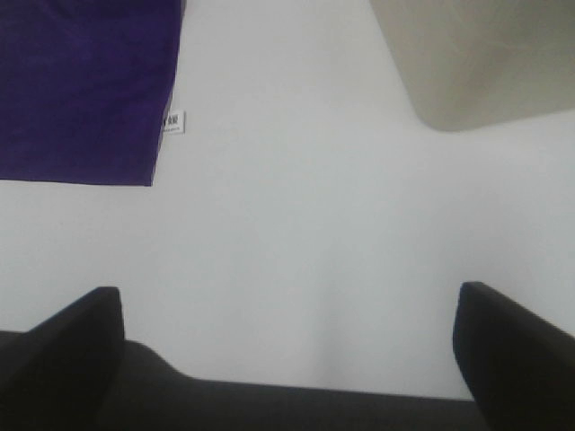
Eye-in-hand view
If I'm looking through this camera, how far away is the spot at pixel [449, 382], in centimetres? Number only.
33.0
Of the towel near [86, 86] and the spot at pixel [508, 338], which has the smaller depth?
spot at pixel [508, 338]
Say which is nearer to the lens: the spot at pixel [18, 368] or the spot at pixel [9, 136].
spot at pixel [18, 368]
